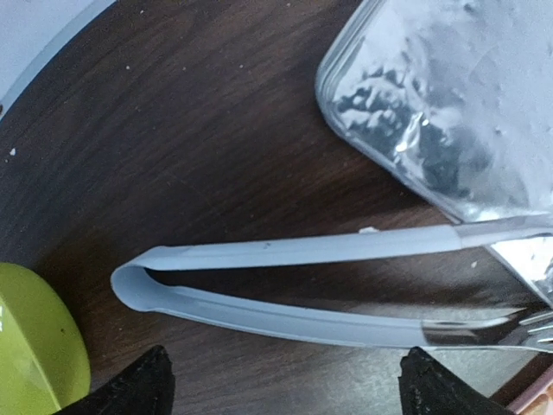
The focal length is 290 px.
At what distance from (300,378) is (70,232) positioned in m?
0.142

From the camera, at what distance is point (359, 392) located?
0.124 meters

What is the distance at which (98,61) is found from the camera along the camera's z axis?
0.119 metres

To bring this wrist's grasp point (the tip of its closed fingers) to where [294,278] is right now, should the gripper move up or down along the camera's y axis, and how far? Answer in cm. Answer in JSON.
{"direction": "up", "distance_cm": 2.7}

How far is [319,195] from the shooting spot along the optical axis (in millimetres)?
116

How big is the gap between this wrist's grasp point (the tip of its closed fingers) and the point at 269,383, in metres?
0.045

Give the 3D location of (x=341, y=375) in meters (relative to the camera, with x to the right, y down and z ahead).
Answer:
(0.028, 0.076, 0.124)

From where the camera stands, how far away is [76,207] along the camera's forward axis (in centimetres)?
12.7

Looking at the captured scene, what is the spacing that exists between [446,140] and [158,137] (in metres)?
0.126

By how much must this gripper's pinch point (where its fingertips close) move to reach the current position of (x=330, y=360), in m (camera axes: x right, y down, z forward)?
(0.021, 0.014, 0.030)

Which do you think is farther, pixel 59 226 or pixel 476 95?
pixel 59 226

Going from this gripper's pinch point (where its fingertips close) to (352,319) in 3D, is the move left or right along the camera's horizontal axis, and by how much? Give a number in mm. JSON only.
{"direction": "right", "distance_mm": 29}

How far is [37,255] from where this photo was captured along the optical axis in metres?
0.133

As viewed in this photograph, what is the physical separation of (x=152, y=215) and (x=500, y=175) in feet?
0.526

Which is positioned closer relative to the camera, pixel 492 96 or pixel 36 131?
pixel 492 96

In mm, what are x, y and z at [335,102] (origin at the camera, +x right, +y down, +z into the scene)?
(20, -45, 107)

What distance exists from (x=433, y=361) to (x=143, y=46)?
0.180m

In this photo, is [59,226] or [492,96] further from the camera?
[59,226]

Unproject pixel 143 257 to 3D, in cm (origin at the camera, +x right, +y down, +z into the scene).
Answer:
(-6.3, 1.8, 11.9)

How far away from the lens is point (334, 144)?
114 millimetres

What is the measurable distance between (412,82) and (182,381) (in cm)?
18.1

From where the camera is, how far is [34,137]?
12.6cm

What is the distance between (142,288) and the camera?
0.122m

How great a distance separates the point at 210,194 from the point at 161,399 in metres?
0.083

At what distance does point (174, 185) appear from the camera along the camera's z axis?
12.1cm
